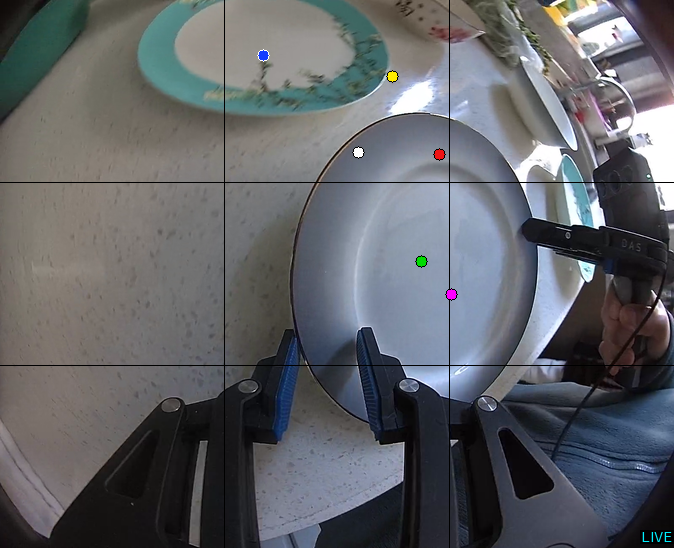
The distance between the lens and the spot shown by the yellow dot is 20.9 cm.
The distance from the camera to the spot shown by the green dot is 15.9 cm.
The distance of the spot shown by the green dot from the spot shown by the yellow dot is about 20.5 cm.
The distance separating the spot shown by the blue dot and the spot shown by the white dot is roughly 15.4 cm.
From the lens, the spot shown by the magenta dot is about 17.1 cm away.
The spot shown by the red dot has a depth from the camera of 14.1 cm.
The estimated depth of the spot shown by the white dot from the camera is 11.9 cm.
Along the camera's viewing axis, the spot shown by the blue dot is 16.2 cm out.
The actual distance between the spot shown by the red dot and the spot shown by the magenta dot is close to 9.6 cm.
